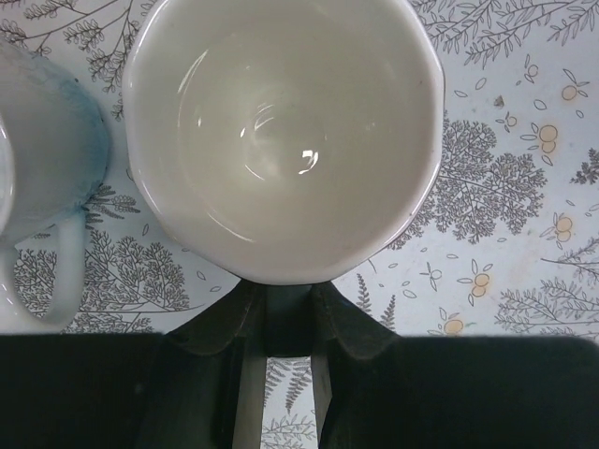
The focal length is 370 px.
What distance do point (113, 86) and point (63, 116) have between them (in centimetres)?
5.1

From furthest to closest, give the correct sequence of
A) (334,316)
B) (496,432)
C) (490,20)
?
(490,20) → (334,316) → (496,432)

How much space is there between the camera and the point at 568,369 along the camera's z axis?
3.2 centimetres

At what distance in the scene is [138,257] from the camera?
0.709 ft

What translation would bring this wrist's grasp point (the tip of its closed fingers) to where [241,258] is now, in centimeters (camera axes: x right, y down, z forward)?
(-1.2, -1.0, -5.0)

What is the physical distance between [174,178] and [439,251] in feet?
0.60

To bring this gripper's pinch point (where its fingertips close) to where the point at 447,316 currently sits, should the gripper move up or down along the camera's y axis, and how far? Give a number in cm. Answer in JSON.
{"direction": "down", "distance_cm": 4.1}

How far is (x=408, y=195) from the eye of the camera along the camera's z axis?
9.8cm

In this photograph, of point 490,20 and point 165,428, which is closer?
point 165,428

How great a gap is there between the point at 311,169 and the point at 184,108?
0.135 ft

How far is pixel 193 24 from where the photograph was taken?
9.1 cm

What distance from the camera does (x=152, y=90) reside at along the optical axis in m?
0.09

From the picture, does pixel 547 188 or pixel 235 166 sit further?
pixel 547 188

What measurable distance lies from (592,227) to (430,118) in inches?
8.21

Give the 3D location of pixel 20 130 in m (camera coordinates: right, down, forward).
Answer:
(-0.088, -0.031, 0.117)

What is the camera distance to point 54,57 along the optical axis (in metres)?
0.18

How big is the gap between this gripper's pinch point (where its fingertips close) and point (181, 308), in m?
0.11

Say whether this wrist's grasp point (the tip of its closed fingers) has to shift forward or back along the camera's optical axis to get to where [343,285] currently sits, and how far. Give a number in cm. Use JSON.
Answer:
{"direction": "forward", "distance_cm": 8.1}

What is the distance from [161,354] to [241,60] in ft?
0.30

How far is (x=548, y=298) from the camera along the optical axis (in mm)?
243

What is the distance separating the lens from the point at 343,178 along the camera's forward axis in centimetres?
11.1

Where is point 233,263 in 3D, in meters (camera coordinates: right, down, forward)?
(-0.016, 0.009, 0.098)

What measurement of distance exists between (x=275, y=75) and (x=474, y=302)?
20.5 centimetres

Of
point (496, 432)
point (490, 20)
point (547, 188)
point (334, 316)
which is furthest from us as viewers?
point (547, 188)

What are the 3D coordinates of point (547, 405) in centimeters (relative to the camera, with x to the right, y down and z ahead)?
(2.1, 1.5, 3.0)

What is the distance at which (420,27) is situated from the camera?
3.53 inches

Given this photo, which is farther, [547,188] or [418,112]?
[547,188]
